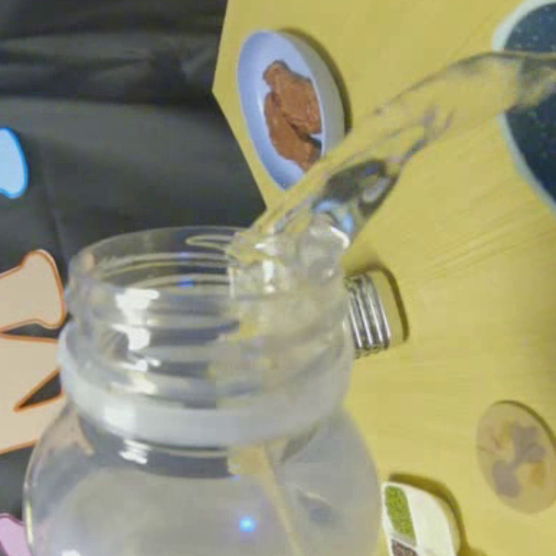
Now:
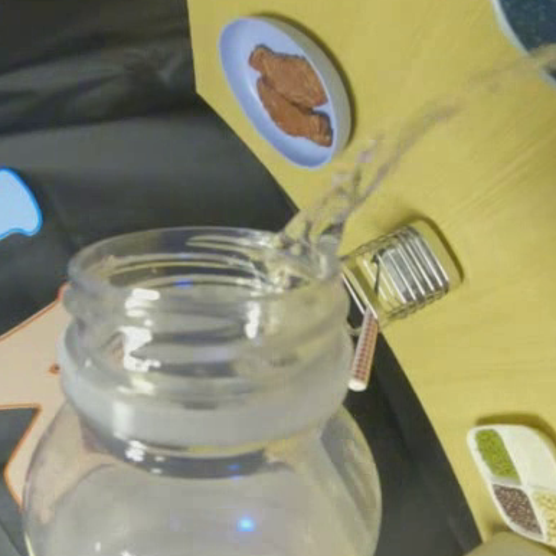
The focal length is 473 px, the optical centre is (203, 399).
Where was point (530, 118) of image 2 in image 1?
[516, 198]
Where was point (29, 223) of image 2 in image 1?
[13, 186]
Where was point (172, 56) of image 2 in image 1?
[200, 51]
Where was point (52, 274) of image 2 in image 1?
[23, 240]
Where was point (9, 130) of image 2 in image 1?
[22, 92]
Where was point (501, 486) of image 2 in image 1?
[399, 542]
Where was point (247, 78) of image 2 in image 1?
[257, 90]
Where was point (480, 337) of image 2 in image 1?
[406, 396]
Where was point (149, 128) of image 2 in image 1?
[149, 117]
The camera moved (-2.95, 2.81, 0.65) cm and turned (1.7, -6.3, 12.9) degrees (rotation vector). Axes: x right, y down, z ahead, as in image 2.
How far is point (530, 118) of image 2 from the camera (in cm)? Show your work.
Same point in image 1: (516, 198)
Lens distortion: too large to triangulate
Depth ≈ 16.8 cm
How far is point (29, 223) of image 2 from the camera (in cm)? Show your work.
Same point in image 1: (13, 186)
Lens distortion: too large to triangulate
Depth ≈ 74.2 cm
